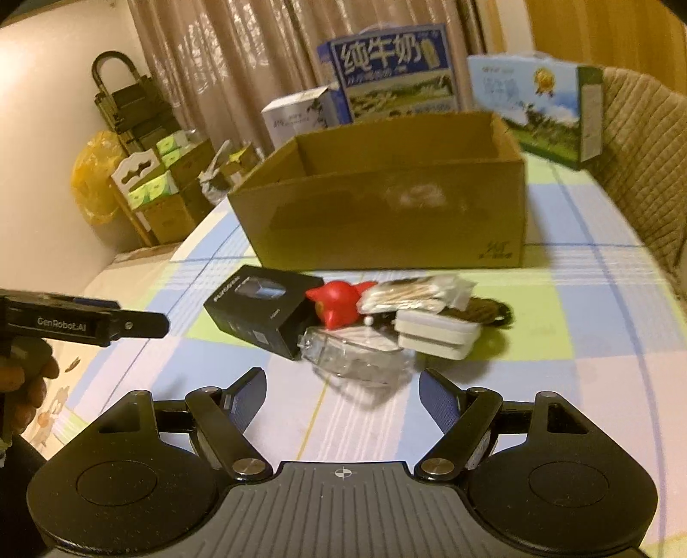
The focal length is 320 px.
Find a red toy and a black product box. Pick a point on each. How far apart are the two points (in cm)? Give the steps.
Red toy: at (335, 301), depth ≈ 29.4 cm
Black product box: at (263, 307), depth ≈ 31.8 cm
Offset across the image ≈ 7.3 cm
Depth offset = 31.8 − 29.4 = 2.4 cm
Total distance = √(offset across the image² + depth offset²) = √(7.3² + 2.4²) = 7.7 cm
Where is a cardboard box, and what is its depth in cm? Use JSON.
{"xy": [428, 190], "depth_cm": 29.1}
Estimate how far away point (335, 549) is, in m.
0.04
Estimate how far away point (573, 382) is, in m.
0.21
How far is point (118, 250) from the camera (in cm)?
151.3
